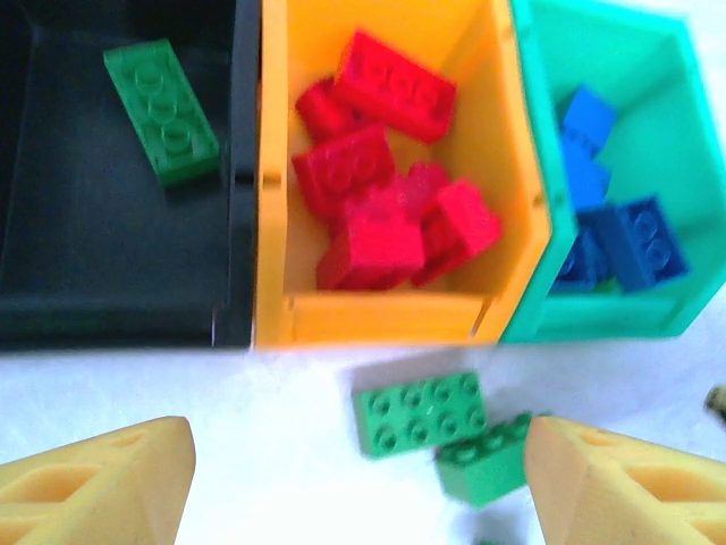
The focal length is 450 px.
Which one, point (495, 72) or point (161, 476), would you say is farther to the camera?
point (495, 72)

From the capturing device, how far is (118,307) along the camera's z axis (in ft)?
0.547

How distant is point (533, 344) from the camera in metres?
0.265

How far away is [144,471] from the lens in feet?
0.239

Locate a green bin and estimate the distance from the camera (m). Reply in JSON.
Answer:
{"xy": [557, 170], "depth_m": 0.197}

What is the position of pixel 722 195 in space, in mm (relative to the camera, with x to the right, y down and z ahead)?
(189, -40, 228)

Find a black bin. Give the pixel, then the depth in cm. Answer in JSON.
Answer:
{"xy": [114, 261], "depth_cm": 21.1}

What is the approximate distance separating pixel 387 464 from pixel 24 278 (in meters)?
0.193

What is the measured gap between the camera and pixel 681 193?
0.248 metres

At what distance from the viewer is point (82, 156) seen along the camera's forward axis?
21.9 cm

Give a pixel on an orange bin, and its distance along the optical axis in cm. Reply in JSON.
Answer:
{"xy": [386, 317], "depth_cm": 20.1}

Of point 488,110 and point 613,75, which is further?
point 613,75

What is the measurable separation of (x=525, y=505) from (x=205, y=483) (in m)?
0.167

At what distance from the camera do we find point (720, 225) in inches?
8.99

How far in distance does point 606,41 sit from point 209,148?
0.231m

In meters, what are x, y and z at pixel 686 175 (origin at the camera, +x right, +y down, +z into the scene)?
(0.184, -0.055, 0.245)

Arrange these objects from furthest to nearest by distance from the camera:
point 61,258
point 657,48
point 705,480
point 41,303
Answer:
point 657,48 → point 61,258 → point 41,303 → point 705,480

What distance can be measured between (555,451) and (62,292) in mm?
210

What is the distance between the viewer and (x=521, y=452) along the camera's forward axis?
0.696ft

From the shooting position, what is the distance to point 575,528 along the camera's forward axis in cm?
7.4
